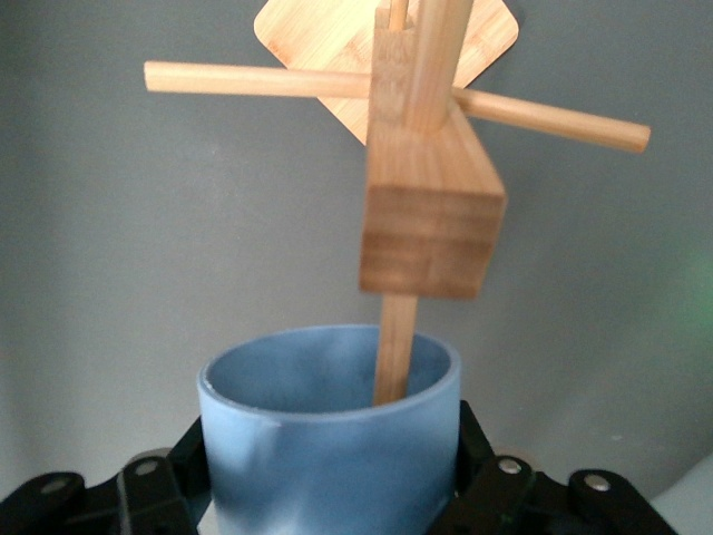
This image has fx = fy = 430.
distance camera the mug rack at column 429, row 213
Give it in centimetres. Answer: I'd say 8.0 cm.
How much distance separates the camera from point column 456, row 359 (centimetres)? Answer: Approximately 12.8 cm.
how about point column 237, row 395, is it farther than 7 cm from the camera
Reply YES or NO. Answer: YES
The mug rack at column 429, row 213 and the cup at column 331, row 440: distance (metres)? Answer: They're about 0.053 m apart.
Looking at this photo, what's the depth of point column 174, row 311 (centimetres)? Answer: Roughly 55.7 cm.
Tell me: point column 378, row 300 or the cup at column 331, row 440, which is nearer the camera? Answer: The cup at column 331, row 440 is closer to the camera.
